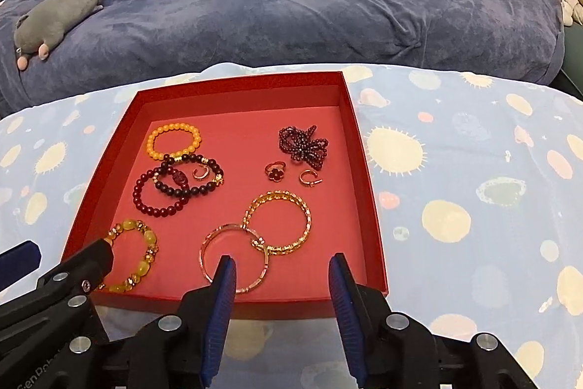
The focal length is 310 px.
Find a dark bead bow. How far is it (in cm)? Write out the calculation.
Pixel: (297, 143)
Endpoints: (278, 133), (326, 152)
Size in pixels = √((326 − 278)² + (152 − 133)²) = 52 px
Physical size ≈ 5.4 cm
Distance from the camera = focal length × physical size ÷ size in pixels = 310 × 5.4 ÷ 52 = 32.2 cm
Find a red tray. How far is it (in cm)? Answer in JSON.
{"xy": [239, 116], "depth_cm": 34.7}
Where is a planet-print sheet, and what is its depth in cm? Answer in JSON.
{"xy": [517, 221], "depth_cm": 23.0}
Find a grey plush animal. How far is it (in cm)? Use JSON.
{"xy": [41, 28], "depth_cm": 72.3}
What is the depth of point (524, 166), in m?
0.269
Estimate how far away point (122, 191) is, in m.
0.292
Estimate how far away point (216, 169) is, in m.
0.294
